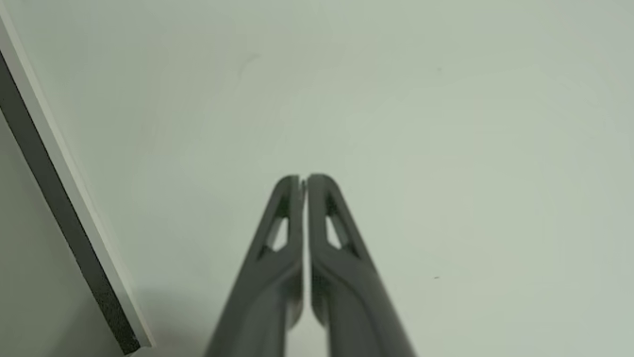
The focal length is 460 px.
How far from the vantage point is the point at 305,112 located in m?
0.634

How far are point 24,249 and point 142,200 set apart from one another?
186mm

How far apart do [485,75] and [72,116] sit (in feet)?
1.903

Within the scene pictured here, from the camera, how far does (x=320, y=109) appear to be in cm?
63.0

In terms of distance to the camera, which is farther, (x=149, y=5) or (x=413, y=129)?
(x=413, y=129)

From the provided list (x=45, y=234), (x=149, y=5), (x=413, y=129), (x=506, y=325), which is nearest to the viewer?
(x=149, y=5)

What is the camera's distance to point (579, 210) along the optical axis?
702mm

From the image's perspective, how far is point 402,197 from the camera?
703 mm

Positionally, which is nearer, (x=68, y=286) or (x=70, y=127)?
(x=70, y=127)

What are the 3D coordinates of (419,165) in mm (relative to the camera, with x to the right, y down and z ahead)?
(147, -19, 672)

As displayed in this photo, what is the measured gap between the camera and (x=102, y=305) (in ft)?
2.768

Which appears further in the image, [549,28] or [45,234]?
[45,234]

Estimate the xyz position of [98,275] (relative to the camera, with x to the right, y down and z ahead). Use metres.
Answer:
(-0.388, 0.172, 0.806)

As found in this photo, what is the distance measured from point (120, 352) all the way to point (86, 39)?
622 millimetres

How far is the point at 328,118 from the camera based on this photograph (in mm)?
637

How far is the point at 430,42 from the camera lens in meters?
0.579

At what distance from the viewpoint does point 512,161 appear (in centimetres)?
66.4

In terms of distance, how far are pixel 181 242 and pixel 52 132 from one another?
263 mm

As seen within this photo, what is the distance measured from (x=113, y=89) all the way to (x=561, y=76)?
0.600m

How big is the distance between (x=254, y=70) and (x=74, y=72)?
25.4 cm

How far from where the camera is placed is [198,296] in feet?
2.721

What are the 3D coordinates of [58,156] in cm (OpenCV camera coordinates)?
(-39.3, -3.4, 67.7)

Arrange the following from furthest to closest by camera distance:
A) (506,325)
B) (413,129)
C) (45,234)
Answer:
1. (506,325)
2. (45,234)
3. (413,129)
